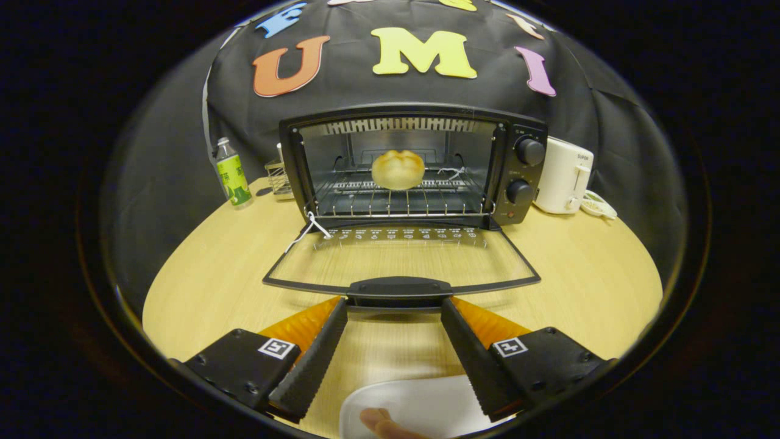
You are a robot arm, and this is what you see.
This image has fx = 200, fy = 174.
Input: Tap the green-labelled bottle at (231, 173) on its right side, camera view. Does the green-labelled bottle at (231, 173) end up closer or farther, relative to the round golden bun? Return JSON.
Output: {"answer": "farther"}
Input: If the green-labelled bottle at (231, 173) and the round golden bun traded places, would the green-labelled bottle at (231, 173) end up to the left or right of the round golden bun? Return JSON.
Output: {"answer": "right"}
